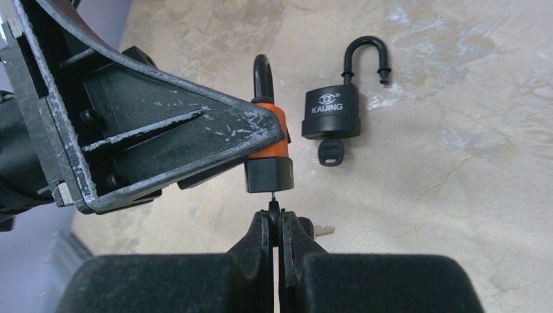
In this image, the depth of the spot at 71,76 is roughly 12 centimeters.
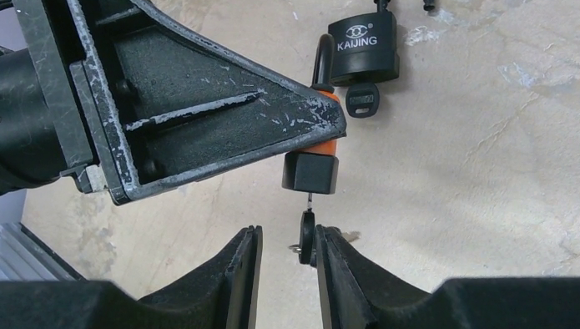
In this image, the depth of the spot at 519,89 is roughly 24 centimeters.
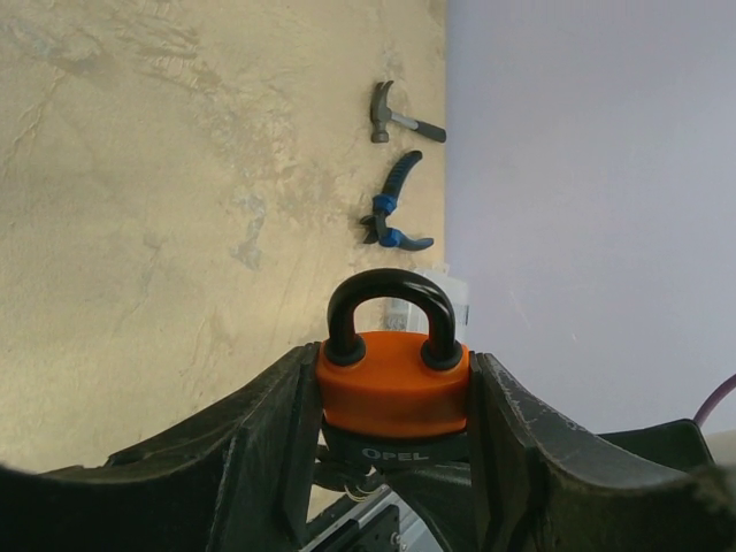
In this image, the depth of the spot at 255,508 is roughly 9 centimeters.
